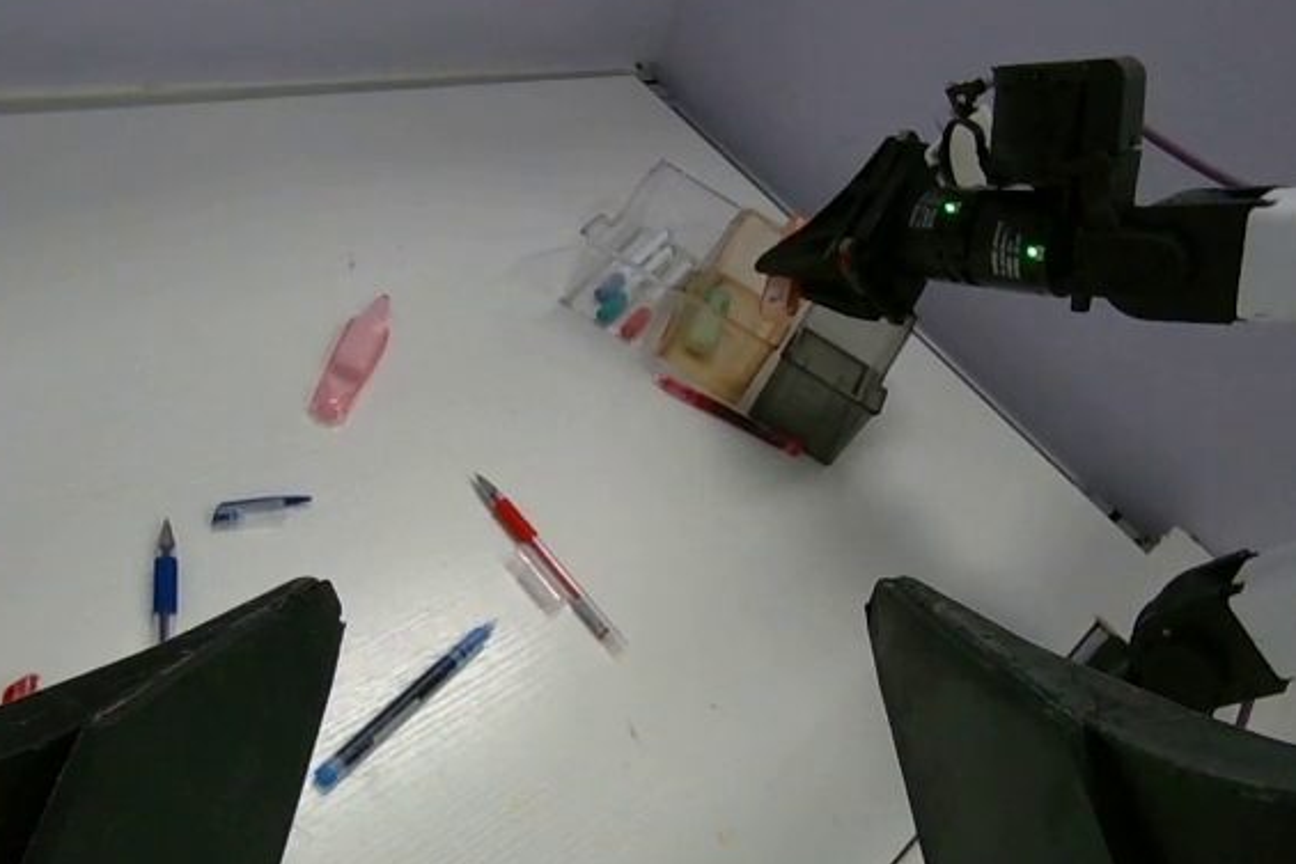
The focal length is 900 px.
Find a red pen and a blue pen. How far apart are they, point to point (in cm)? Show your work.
Red pen: pixel (521, 530), depth ~ 51.3 cm
Blue pen: pixel (404, 707), depth ~ 42.4 cm
Gap across the image ~ 9.2 cm
Depth gap = 51.3 - 42.4 = 8.9 cm
Straight-line distance = sqrt(gap across the image**2 + depth gap**2) = sqrt(9.2**2 + 8.9**2) = 12.8 cm
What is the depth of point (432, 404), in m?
0.56
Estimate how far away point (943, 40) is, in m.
0.78
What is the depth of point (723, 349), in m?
0.63
